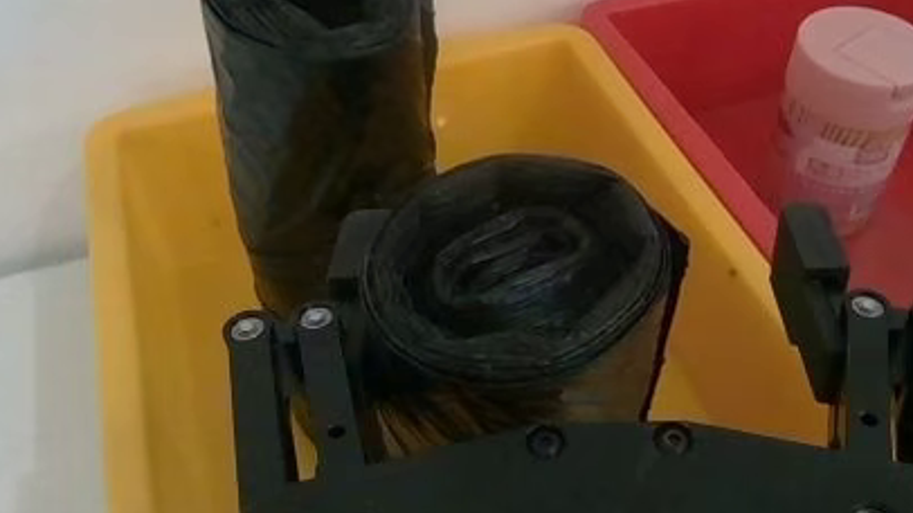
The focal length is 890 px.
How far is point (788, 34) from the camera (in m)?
0.417
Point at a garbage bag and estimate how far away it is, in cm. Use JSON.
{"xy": [320, 32], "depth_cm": 18.4}
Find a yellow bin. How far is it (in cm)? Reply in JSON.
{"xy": [540, 91], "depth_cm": 36.3}
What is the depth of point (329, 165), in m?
0.197
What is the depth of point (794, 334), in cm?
16.0
